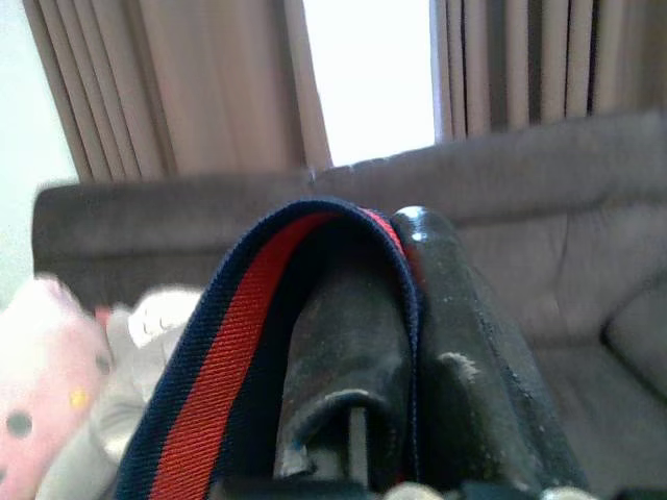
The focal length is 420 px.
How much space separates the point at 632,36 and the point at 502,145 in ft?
1.657

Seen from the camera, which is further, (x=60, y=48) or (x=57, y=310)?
(x=60, y=48)

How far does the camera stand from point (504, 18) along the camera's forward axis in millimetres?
1118

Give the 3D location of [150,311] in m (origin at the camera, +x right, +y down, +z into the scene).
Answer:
(-0.400, 0.144, 0.920)

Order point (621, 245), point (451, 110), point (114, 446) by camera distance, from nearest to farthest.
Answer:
point (114, 446) < point (621, 245) < point (451, 110)

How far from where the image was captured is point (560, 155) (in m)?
0.976

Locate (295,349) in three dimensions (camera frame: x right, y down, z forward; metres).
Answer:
(-0.006, 0.015, 0.061)

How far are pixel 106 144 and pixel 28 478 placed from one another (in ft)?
3.432

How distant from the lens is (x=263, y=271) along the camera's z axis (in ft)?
0.233

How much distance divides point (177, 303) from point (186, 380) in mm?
916

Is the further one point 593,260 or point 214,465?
point 593,260

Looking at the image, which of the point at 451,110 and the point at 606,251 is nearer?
the point at 606,251

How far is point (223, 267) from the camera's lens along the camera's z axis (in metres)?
0.069

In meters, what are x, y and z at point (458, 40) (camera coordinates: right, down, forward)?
(0.344, -0.572, 1.164)

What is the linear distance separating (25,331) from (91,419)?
0.230 metres

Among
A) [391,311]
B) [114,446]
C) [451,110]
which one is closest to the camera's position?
[391,311]

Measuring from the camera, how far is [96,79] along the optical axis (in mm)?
1339

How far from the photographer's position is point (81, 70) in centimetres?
132.5

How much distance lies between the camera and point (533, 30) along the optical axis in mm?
1106

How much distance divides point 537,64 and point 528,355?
1296mm

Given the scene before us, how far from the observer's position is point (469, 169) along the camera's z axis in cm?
100.5

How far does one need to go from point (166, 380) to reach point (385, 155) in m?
1.073

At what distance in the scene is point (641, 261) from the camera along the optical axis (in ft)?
3.067
